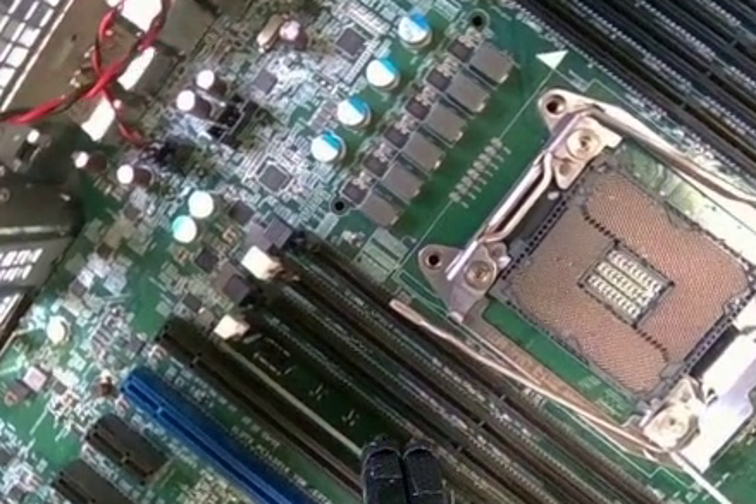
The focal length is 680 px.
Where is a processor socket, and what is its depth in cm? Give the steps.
Location: (627, 288)
Opposite edges: (542, 218), (706, 349)
Size in the image = √((706 - 542)² + (349 - 218)²) = 210 px
True size ≈ 5.9 cm
Depth = focal length × true size / size in the image = 680 × 5.9 / 210 = 19.1 cm
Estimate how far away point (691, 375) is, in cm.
19.2
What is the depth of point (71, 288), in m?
0.22
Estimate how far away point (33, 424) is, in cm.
22.7
